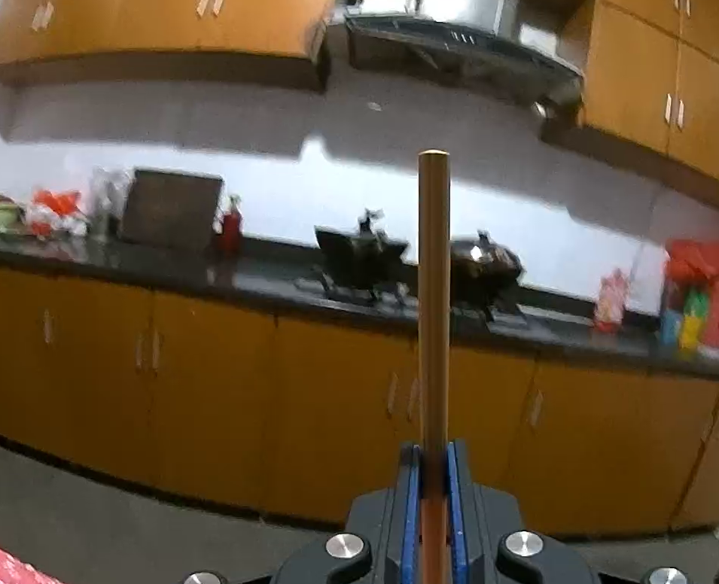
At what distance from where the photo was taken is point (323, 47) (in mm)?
1437

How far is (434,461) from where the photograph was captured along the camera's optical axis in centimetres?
10.5

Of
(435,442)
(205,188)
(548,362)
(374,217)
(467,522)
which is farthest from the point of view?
(205,188)

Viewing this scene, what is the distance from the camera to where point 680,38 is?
4.337 ft

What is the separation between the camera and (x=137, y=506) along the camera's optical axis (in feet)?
4.30

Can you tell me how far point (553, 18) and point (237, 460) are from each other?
2148 mm

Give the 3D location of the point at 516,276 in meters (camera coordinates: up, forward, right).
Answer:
(0.057, 1.486, 0.520)

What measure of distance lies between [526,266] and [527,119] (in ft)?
2.05

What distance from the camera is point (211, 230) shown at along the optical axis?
1766mm

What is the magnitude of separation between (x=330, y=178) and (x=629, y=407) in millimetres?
1375

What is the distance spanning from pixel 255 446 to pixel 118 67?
155.0 cm

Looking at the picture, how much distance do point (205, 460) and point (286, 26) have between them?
4.608ft

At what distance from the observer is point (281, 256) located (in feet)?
5.89

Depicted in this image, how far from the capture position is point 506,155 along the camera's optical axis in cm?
177.0

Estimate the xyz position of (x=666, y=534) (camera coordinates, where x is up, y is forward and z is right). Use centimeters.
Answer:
(-101.6, 144.3, 126.9)

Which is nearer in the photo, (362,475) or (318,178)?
(362,475)

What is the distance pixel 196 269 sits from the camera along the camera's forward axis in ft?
4.65

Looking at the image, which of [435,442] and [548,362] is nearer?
[435,442]

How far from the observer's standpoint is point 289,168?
178.5cm

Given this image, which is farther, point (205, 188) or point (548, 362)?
point (205, 188)

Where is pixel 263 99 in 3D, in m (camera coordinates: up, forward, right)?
(0.780, 1.756, -0.407)

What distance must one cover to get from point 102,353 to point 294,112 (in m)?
1.14

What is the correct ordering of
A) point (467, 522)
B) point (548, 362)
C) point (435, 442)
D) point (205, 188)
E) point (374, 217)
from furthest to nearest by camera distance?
point (205, 188) → point (374, 217) → point (548, 362) → point (435, 442) → point (467, 522)
